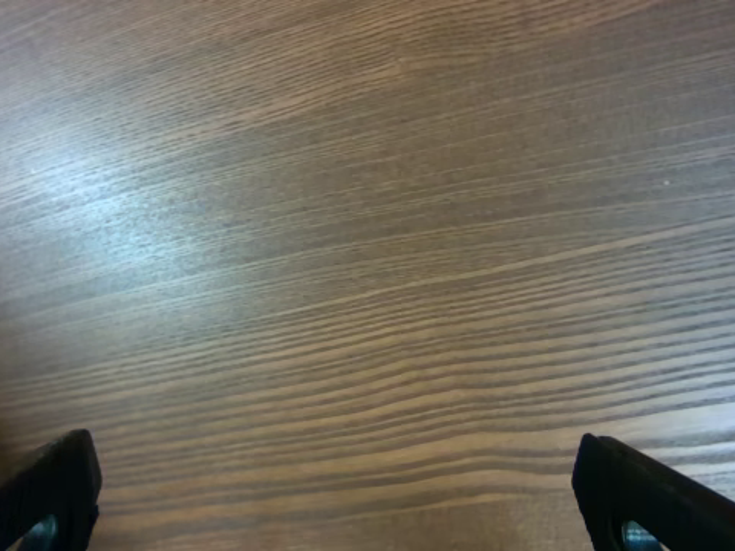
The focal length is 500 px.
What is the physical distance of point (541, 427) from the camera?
310 mm

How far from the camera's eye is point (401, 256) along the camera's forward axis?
30.8 cm

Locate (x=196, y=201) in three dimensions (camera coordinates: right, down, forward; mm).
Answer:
(-112, -49, 322)

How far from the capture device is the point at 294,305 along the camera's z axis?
1.056 ft

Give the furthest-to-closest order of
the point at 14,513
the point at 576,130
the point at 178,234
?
the point at 178,234
the point at 576,130
the point at 14,513

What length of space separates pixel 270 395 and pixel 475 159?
7.91 inches

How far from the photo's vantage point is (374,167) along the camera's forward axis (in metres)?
0.30

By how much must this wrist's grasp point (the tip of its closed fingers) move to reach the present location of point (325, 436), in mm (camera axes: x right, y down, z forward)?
(-24, 73, 237)

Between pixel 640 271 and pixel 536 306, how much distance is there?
0.199 feet

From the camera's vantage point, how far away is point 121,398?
35.0 cm

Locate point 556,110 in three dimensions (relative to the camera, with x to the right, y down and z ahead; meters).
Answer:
(0.107, -0.093, 0.285)

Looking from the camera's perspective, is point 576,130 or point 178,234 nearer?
point 576,130

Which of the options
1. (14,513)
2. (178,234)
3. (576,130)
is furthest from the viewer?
(178,234)

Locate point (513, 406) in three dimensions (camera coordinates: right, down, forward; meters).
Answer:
(0.090, 0.081, 0.311)

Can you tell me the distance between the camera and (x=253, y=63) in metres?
0.30

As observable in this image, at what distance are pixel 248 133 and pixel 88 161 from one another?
117mm

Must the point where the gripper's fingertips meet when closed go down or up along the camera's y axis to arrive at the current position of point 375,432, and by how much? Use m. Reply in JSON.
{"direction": "down", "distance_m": 0.068}

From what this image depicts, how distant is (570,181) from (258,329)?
213 millimetres

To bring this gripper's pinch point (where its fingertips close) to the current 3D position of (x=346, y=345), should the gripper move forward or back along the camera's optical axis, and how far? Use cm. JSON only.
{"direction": "forward", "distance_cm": 22.6}

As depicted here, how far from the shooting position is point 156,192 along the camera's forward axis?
32.5cm

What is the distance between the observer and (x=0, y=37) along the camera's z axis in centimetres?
32.7

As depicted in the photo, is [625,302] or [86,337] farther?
[86,337]

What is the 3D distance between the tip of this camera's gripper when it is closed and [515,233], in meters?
0.23

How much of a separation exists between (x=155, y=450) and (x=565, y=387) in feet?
0.93

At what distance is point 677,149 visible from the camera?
0.915 ft

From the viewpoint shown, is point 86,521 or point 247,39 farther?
point 247,39

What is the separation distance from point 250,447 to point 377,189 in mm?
196
